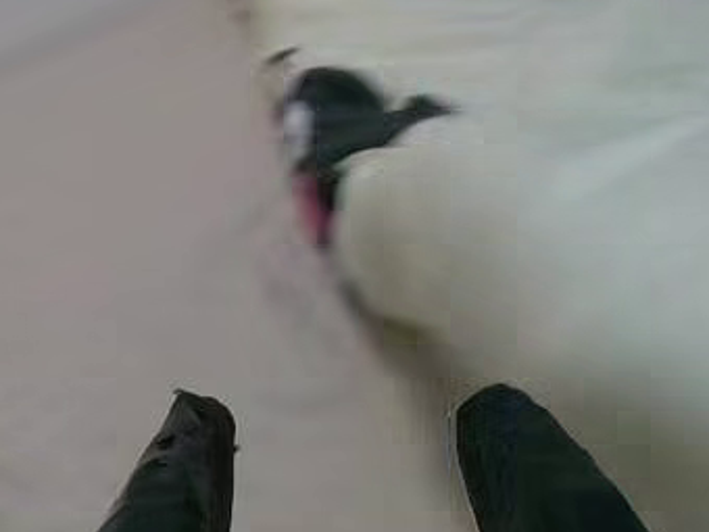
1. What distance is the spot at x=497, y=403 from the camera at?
10.4 centimetres
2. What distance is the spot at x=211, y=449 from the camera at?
9.2 centimetres
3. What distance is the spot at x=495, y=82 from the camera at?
45.4 centimetres
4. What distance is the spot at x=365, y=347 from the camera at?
41.2 centimetres
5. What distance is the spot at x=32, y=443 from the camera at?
42.2 centimetres
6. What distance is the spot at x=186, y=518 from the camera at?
7.5 centimetres
